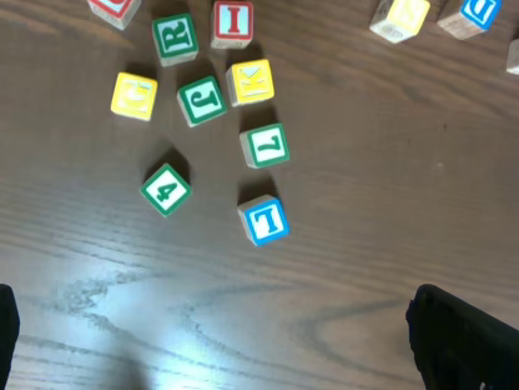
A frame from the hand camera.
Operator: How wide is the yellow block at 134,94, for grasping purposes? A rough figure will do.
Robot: 3 cm
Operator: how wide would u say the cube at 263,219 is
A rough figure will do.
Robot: 3 cm
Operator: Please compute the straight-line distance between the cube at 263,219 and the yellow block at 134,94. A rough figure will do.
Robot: 14 cm
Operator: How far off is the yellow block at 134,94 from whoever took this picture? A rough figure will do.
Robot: 31 cm
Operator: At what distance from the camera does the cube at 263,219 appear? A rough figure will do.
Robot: 32 cm
